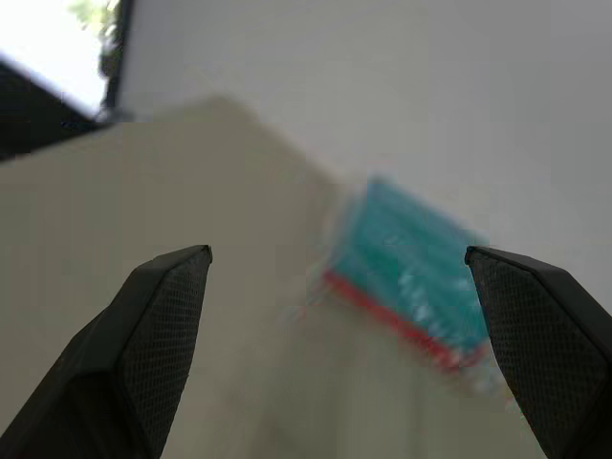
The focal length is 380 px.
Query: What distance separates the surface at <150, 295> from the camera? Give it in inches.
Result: It's roughly 2.7 in from the lens.
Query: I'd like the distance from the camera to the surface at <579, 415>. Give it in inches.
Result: That's 2.4 in.
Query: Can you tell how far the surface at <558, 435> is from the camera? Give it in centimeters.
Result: That's 6.7 cm.
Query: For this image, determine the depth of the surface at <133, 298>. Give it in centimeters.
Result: The camera is 6.8 cm from the surface at <133, 298>.
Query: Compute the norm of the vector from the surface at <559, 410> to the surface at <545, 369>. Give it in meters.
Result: It's about 0.007 m.
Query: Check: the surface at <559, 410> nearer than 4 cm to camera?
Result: No.
